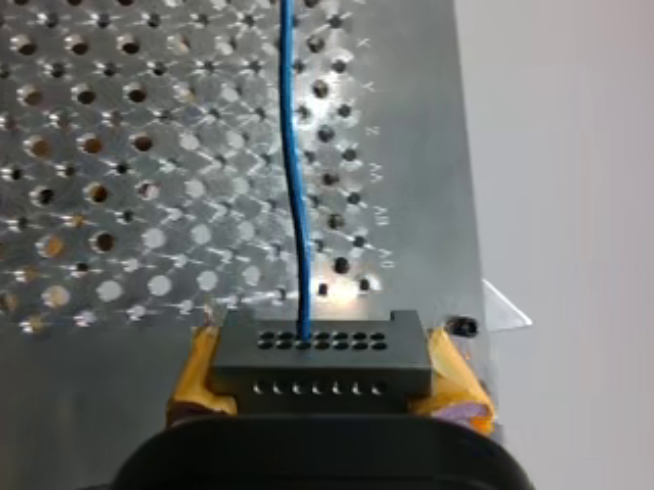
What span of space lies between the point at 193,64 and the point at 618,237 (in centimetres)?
24.2

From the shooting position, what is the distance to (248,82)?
0.885 ft

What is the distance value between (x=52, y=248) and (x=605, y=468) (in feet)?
1.018

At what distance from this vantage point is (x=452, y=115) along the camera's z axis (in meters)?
0.298

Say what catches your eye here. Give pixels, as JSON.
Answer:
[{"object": "connector", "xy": [317, 358]}, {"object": "blue cable", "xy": [293, 174]}]

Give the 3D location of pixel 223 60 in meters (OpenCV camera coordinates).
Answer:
(-0.045, -0.080, 0.267)

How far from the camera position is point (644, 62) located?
347 mm

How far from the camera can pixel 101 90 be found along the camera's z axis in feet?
0.826

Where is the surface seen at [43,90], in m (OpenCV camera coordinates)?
(-0.113, -0.061, 0.246)

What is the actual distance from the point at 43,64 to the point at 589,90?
268 millimetres

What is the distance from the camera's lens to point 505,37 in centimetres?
32.0

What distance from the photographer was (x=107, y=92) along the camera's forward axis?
25.2 centimetres

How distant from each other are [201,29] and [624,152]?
0.232m

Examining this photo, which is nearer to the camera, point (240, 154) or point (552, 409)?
point (240, 154)

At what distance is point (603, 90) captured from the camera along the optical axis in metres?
0.338

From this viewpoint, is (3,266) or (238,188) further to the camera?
(238,188)

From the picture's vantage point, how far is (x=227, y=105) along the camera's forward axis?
10.50 inches

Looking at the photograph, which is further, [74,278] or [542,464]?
[542,464]
